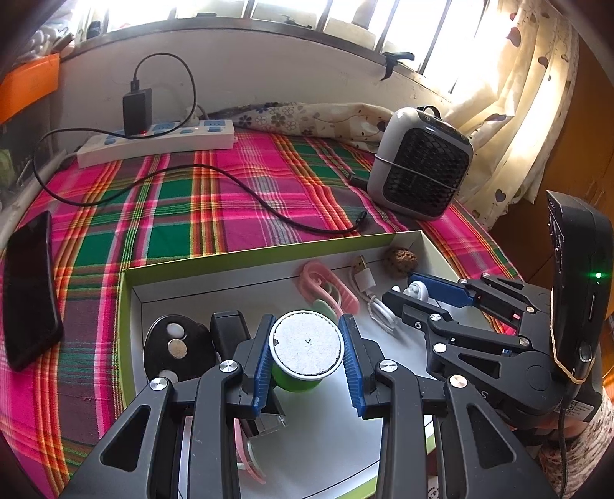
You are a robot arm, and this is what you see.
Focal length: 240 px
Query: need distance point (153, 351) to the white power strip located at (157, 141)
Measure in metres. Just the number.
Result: 0.287
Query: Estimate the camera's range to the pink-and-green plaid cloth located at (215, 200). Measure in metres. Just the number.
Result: 0.213
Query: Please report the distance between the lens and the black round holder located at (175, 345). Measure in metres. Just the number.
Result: 0.099
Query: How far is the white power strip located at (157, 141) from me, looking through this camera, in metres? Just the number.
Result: 0.244
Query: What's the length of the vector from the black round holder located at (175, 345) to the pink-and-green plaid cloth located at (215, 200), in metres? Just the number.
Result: 0.154
